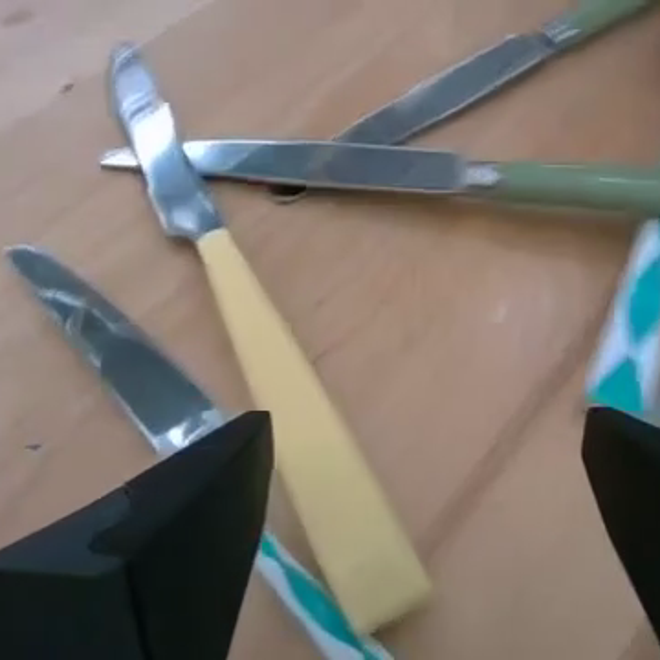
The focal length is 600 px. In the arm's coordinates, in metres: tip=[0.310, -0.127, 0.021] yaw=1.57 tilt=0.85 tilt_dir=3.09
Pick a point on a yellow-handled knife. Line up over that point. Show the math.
Yellow-handled knife: at (301, 431)
Spot straight below the gripper: (405, 485)
Error right in the picture: about -0.025 m
Error up in the picture: about 0.011 m
Picture right, in the arm's axes = (cos(yaw), sin(yaw)) = (cos(1.57), sin(1.57)) = (0.001, 1.000)
Picture up, in the arm's axes = (-sin(yaw), cos(yaw)) = (-1.000, 0.001)
Move = error right * picture right + error up * picture up = -0.025 * (0.001, 1.000) + 0.011 * (-1.000, 0.001) = (-0.011, -0.025) m
Target = tip + move = (0.310, -0.127) + (-0.011, -0.025) = (0.299, -0.152) m
Length of the move = sqrt((-0.011)^2 + (-0.025)^2) = 0.027 m
Lined up before the move (within 0.02 m)? 0.027 >= 0.02, so no
